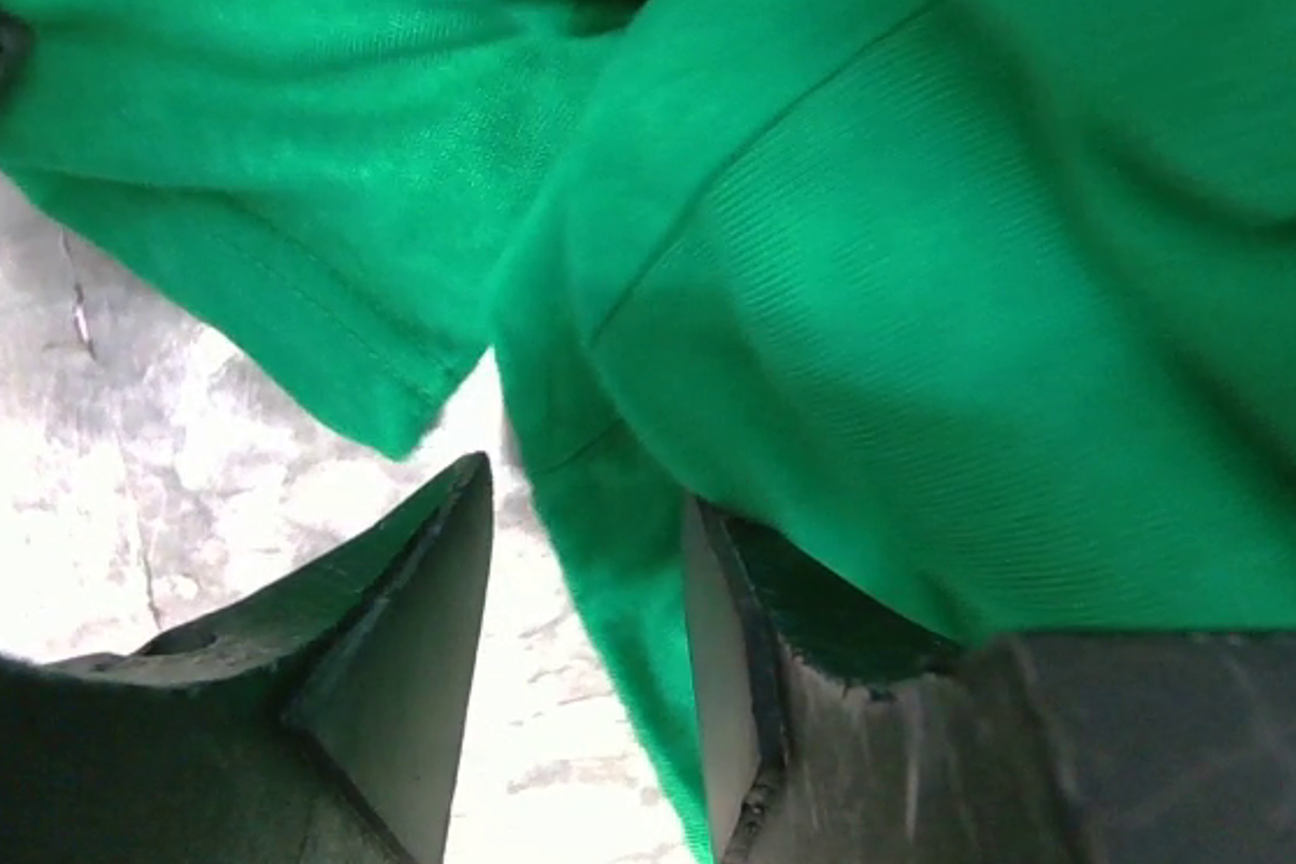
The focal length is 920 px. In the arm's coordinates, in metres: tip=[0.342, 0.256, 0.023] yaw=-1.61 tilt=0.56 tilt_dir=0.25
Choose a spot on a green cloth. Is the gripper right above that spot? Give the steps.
Green cloth: at (909, 242)
Going straight down, the gripper lands at: (582, 480)
Offset right in the picture ≈ 0.041 m
Offset up in the picture ≈ 0.051 m
Picture right, in the arm's axes = (cos(yaw), sin(yaw)) = (cos(-1.61), sin(-1.61)) = (-0.039, -0.999)
Picture up, in the arm's axes = (-sin(yaw), cos(yaw)) = (0.999, -0.039)
Move = offset right · picture right + offset up · picture up = 0.041 · (-0.039, -0.999) + 0.051 · (0.999, -0.039) = (0.049, -0.043) m
Target = tip + move = (0.342, 0.256) + (0.049, -0.043) = (0.391, 0.213) m
Length of the move = √(0.049² + (-0.043)²) = 0.065 m
Lined up (within 0.02 m)? 0.065 ≥ 0.02, so no
